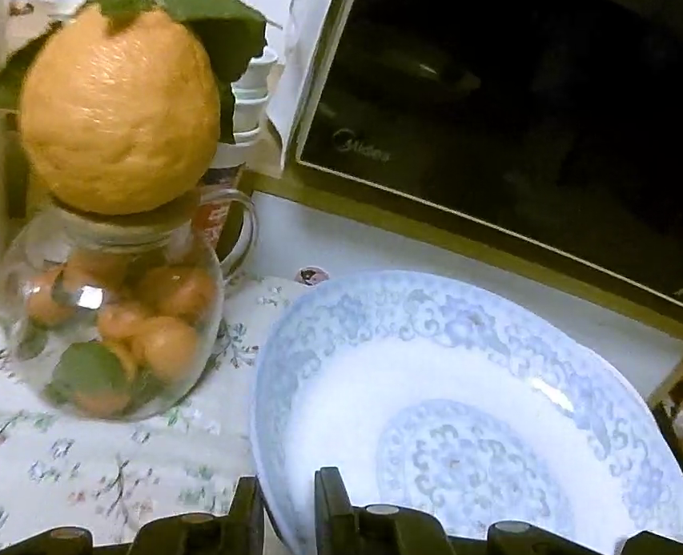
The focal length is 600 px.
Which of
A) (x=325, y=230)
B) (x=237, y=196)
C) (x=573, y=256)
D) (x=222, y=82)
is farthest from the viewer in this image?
(x=325, y=230)

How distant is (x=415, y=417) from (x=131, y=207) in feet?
0.494

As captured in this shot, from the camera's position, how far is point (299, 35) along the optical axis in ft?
1.399

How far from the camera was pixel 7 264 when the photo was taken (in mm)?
268

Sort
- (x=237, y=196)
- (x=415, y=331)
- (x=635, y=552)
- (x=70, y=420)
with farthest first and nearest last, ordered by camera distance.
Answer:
(x=237, y=196) > (x=70, y=420) > (x=415, y=331) > (x=635, y=552)

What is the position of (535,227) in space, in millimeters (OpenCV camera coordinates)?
(137, -38, 406)

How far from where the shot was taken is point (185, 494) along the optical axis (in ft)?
0.960

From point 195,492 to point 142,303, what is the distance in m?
0.109

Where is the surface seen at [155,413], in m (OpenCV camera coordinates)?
(-0.106, 0.077, 0.322)

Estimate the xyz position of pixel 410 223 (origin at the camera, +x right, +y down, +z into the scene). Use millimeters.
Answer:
(54, -43, 466)

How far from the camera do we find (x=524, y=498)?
18.9 cm

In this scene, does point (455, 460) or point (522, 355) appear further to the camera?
point (522, 355)

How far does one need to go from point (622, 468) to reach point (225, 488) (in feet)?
0.678

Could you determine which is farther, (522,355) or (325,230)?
(325,230)

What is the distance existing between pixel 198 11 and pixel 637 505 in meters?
0.269

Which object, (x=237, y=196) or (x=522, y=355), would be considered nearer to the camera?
(x=522, y=355)

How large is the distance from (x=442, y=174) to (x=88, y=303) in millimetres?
235

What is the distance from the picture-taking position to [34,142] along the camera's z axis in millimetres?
224

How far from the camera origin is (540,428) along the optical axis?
0.213m

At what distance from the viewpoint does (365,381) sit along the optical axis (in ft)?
0.644

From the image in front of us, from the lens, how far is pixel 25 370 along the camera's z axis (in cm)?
30.9

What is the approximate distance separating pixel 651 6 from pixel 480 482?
0.305 meters

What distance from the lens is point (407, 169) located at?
0.385 meters
